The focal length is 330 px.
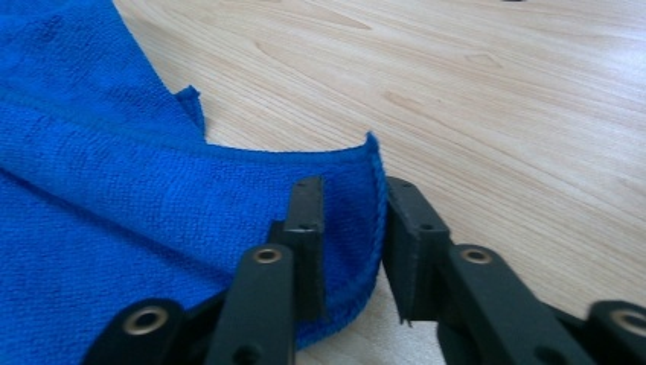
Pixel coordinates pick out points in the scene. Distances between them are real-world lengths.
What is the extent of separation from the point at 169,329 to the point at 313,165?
0.07 metres

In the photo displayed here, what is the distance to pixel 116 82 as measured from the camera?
157 millimetres

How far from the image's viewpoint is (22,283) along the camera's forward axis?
9.7 centimetres

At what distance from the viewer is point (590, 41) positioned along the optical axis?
0.683 feet

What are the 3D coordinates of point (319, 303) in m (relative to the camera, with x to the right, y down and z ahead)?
(-0.001, 0.027, 0.073)

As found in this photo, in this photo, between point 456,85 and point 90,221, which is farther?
point 456,85

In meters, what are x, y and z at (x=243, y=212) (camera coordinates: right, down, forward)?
(-0.024, 0.009, 0.101)

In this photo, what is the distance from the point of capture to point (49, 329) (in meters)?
0.09

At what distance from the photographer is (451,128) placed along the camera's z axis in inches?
6.68

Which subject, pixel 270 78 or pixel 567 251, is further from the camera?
pixel 270 78

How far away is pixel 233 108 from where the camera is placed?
0.589 feet

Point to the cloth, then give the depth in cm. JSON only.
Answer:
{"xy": [358, 198], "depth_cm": 9.8}

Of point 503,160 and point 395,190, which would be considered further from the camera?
point 503,160

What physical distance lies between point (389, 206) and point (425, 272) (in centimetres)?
2.1

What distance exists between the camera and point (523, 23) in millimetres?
220

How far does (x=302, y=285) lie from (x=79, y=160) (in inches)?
4.22

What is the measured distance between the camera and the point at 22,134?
13.2 cm

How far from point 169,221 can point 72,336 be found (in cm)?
3.9
